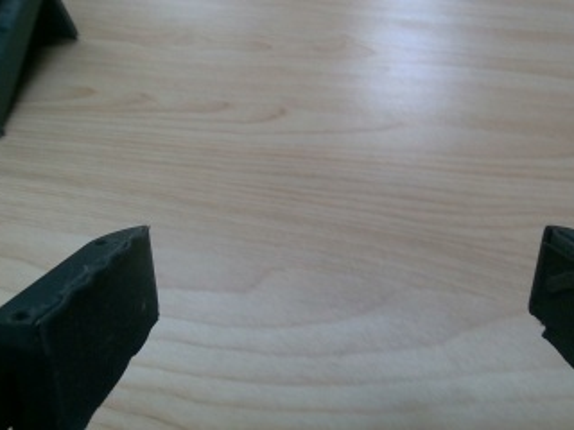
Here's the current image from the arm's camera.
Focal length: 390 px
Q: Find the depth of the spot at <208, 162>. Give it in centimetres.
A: 20.4 centimetres
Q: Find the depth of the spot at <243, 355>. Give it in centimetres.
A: 15.1 centimetres
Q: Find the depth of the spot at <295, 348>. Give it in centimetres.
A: 15.1 centimetres
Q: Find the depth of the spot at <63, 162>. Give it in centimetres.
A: 21.0 centimetres
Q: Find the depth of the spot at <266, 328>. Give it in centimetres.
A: 15.6 centimetres
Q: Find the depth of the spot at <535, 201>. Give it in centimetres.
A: 17.8 centimetres
